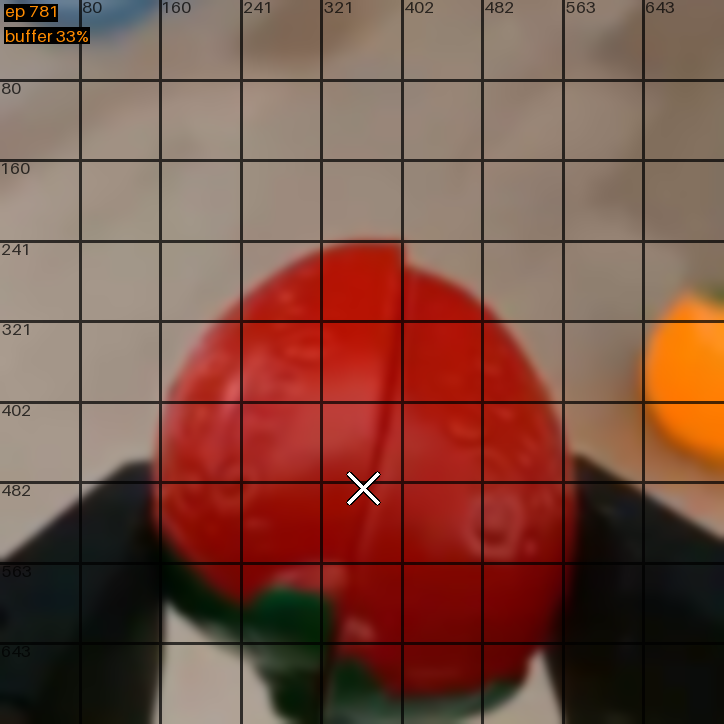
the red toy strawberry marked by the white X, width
About 0.040 metres.

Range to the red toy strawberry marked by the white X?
About 0.079 metres.

